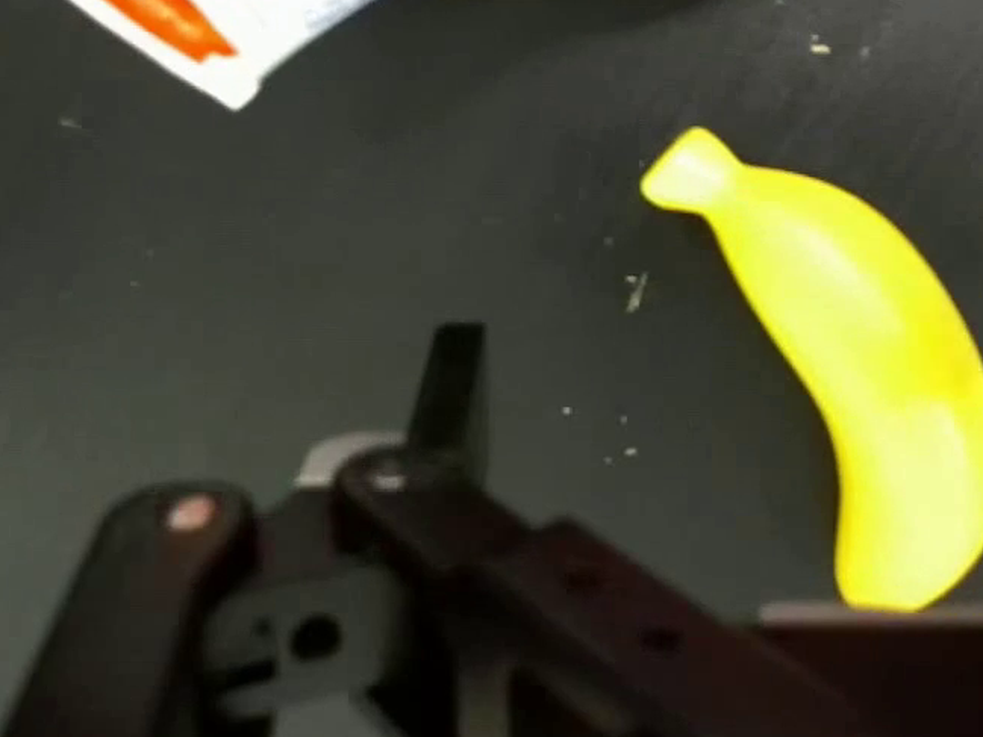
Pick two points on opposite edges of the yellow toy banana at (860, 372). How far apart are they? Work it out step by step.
Actual size ≈ 8.5 cm
Opposite edges: (758, 165), (962, 579)
Apparent size = √((962 − 758)² + (579 − 165)²) = 462 px
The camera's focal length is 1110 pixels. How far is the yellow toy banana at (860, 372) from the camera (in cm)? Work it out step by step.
Depth = focal length × actual size ÷ apparent size = 1110 × 8.5 ÷ 462 = 20.4 cm
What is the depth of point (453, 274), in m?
0.221
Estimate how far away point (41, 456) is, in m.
0.246
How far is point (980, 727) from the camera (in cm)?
8.4
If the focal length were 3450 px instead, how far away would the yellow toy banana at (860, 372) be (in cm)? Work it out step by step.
Depth = focal length × actual size ÷ apparent size = 3450 × 8.5 ÷ 462 = 63.5 cm
